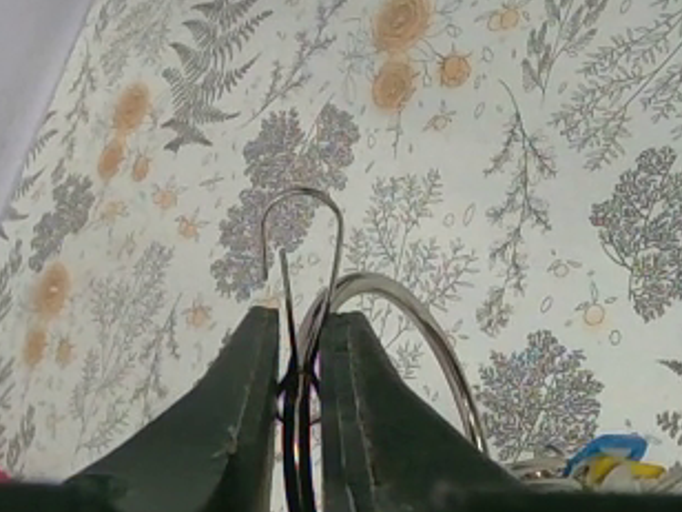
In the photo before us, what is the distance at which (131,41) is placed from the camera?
0.654 metres

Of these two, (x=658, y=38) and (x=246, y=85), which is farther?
(x=246, y=85)

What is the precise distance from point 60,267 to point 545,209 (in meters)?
0.379

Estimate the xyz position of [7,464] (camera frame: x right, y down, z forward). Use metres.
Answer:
(-0.236, 0.147, 0.606)

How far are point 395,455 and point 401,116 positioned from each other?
0.400m

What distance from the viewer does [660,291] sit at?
36.4 centimetres

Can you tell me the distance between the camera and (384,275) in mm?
447

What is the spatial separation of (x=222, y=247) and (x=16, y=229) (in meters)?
0.244

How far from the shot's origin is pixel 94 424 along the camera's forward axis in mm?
560

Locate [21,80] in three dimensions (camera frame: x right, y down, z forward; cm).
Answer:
(-27.2, -14.9, 71.7)

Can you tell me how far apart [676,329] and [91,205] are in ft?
1.397

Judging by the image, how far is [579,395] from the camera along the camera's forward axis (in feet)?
1.226

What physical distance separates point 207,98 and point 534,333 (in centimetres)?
29.3

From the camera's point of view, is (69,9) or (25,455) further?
(69,9)

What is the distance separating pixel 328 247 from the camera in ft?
1.577

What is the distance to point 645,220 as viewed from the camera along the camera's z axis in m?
0.375

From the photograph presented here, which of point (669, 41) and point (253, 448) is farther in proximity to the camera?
point (669, 41)

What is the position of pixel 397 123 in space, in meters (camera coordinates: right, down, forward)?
(0.031, -0.073, 0.473)

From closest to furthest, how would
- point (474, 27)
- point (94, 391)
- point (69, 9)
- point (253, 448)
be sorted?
point (253, 448) → point (474, 27) → point (94, 391) → point (69, 9)

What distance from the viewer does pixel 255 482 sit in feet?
0.249

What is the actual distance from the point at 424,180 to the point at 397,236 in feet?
0.106

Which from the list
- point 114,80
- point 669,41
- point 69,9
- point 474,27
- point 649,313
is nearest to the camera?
point 649,313

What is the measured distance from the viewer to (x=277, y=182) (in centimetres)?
51.6
